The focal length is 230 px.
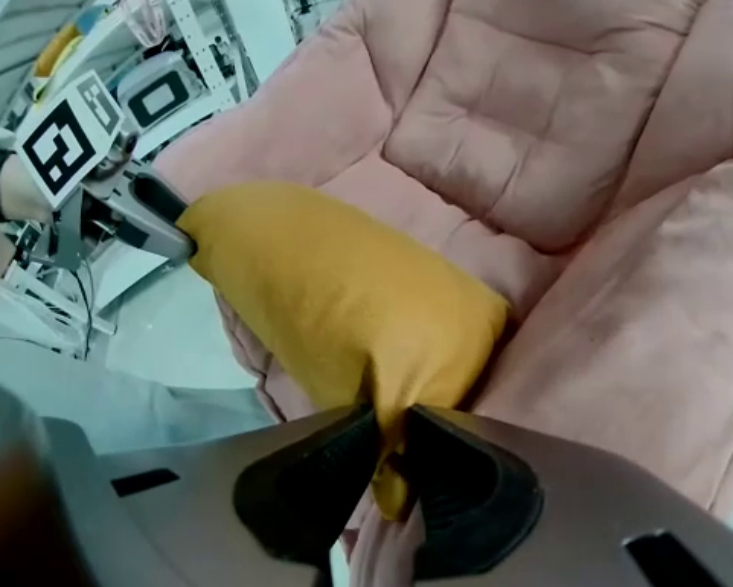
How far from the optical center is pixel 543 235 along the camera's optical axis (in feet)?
0.742

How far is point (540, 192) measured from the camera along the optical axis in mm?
219

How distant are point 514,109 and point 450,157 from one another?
0.384 feet

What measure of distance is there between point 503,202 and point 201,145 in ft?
1.363

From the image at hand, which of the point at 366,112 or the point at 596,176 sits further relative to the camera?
the point at 366,112

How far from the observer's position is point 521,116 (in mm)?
219

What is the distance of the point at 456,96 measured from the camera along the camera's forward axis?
268mm

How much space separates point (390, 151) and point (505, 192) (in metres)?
0.211

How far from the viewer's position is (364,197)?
13.27 inches

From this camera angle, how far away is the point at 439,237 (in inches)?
11.77

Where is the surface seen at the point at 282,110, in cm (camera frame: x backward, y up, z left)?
(-27.3, 26.1, 12.7)

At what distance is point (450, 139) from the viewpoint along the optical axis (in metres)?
0.296

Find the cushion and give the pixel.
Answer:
[336, 293]

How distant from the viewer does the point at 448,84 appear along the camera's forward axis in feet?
0.865

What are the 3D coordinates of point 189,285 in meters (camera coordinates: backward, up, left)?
(-0.925, 0.035, 0.804)

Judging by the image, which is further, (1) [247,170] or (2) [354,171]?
(2) [354,171]

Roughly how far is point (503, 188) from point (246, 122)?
36.6 cm

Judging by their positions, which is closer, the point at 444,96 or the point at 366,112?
the point at 444,96
